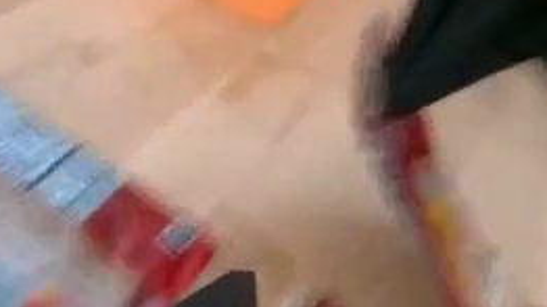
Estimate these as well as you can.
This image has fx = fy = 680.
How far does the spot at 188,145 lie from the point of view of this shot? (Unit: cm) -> 34 cm
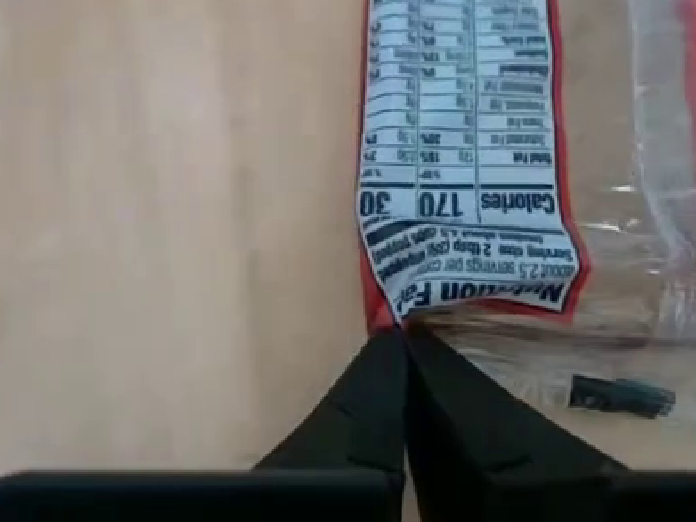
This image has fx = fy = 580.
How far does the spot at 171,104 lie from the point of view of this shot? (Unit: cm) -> 13 cm
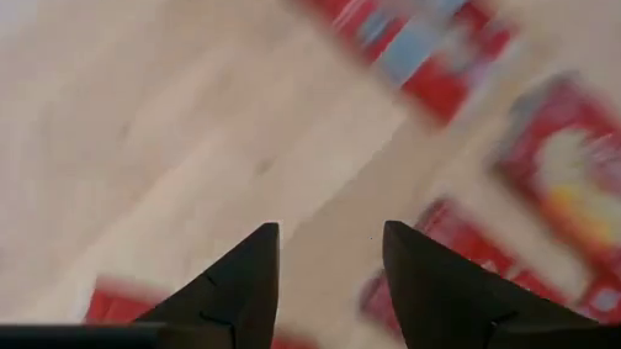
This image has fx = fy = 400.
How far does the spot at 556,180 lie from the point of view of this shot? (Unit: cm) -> 32 cm
